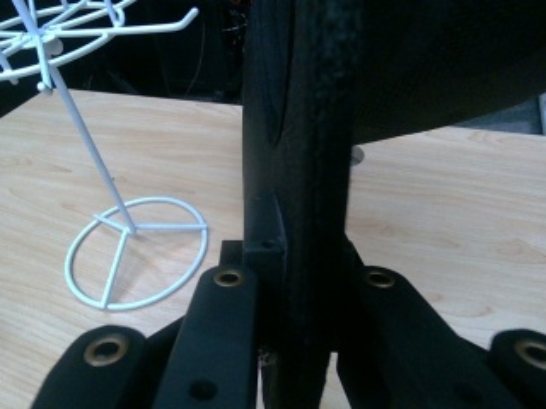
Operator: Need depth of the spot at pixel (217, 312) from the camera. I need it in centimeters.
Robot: It's roughly 6.4 centimeters from the lens.
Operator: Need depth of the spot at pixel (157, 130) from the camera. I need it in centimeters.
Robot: It's roughly 50.5 centimeters from the lens.
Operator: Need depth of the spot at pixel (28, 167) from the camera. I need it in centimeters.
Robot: It's roughly 45.7 centimeters from the lens.
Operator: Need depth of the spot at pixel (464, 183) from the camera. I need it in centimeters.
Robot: It's roughly 38.9 centimeters from the lens.
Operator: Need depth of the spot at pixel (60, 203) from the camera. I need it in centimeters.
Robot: It's roughly 40.3 centimeters from the lens.
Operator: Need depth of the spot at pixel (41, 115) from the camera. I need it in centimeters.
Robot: It's roughly 56.2 centimeters from the lens.
